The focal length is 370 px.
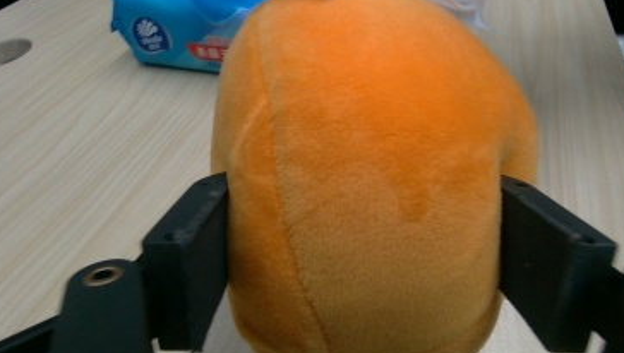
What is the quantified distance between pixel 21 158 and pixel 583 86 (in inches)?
15.17

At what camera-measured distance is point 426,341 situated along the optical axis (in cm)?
7.0

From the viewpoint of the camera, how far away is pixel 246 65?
0.276 ft

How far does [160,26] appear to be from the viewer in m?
0.27

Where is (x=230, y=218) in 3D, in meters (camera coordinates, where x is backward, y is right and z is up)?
(-0.083, -0.018, -0.009)

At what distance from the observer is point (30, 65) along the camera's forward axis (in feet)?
1.08

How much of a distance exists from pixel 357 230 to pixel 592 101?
25.5 cm

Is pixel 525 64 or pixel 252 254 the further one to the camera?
pixel 525 64

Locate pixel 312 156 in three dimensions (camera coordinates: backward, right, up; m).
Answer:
(-0.072, 0.000, 0.004)

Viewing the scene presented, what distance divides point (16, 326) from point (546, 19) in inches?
16.52

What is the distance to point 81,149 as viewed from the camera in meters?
0.25

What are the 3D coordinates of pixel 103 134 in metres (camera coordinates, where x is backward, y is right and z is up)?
(-0.259, -0.143, 0.029)

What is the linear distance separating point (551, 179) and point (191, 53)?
25.4 centimetres

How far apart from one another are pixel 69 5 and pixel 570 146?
0.49 m

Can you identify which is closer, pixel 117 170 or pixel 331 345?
pixel 331 345

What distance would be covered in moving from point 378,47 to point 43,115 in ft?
0.96

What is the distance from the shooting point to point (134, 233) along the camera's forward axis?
20.3 cm

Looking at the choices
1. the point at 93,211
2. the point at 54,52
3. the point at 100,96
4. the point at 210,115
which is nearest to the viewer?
the point at 93,211

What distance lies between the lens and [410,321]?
0.07 meters

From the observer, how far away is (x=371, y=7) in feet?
0.28

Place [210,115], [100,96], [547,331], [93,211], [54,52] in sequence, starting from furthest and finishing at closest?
[54,52]
[100,96]
[210,115]
[93,211]
[547,331]

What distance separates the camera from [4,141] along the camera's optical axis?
26.4 cm

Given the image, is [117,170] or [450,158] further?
[117,170]
